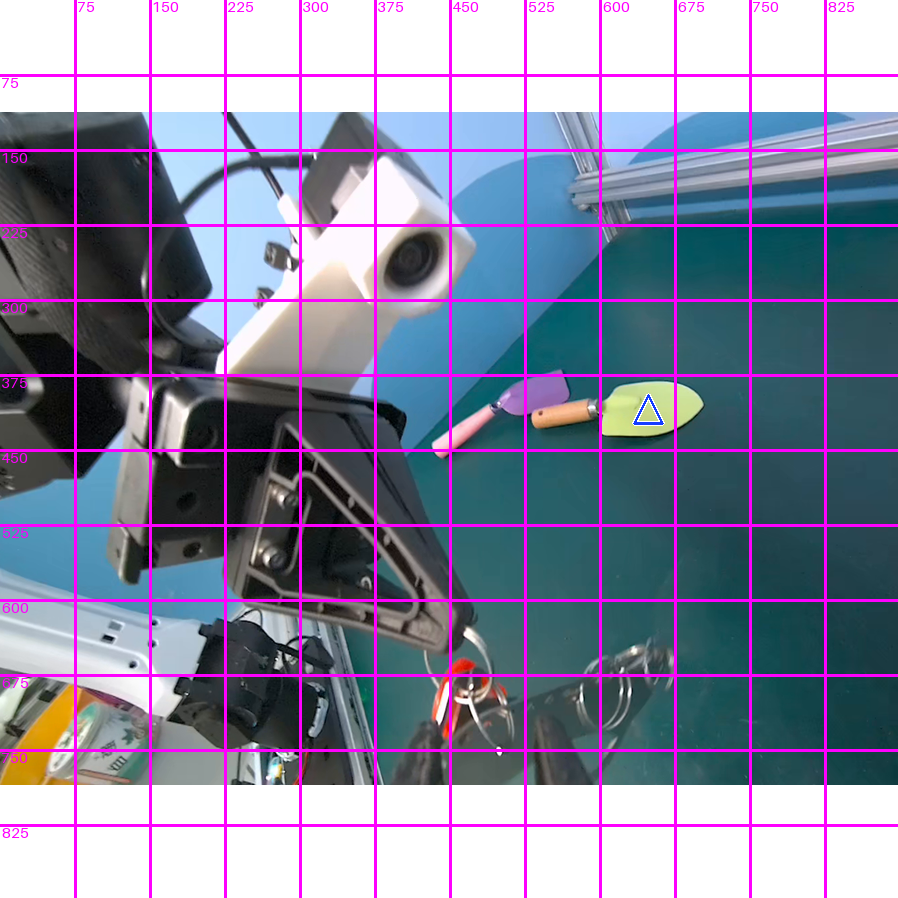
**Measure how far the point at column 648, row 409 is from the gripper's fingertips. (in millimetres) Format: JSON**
{"estimate_mm": 423}

